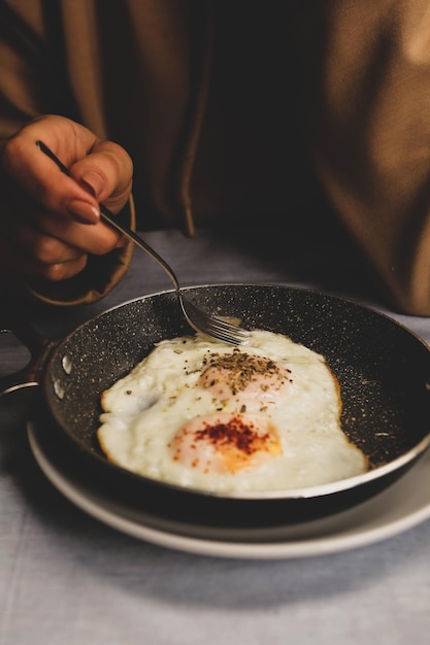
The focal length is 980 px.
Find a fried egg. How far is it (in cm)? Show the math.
Pixel: (229, 416)
Opposite edges: (103, 408), (338, 422)
Span in the image = √((338 − 103)² + (422 − 408)²) = 235 px
Physical span ≈ 12.0 cm
Depth = focal length × physical span / span in the image = 980 × 12.0 / 235 = 50.0 cm
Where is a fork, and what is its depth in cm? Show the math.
Pixel: (187, 306)
Opposite edges: (36, 141), (232, 343)
Span in the image = √((232 − 36)² + (343 − 141)²) = 281 px
Physical span ≈ 16.3 cm
Depth = focal length × physical span / span in the image = 980 × 16.3 / 281 = 56.8 cm
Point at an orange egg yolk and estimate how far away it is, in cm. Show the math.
Pixel: (225, 443)
Opposite edges: (169, 446), (278, 440)
Span in the image = √((278 − 169)² + (446 − 440)²) = 109 px
Physical span ≈ 5.2 cm
Depth = focal length × physical span / span in the image = 980 × 5.2 / 109 = 46.8 cm
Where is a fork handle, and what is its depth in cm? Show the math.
Pixel: (114, 222)
Opposite edges: (36, 141), (178, 282)
Span in the image = √((178 − 36)² + (282 − 141)²) = 200 px
Physical span ≈ 10.9 cm
Depth = focal length × physical span / span in the image = 980 × 10.9 / 200 = 53.4 cm
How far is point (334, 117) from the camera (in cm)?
63.1
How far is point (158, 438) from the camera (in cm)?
48.5
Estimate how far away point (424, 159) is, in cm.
61.0
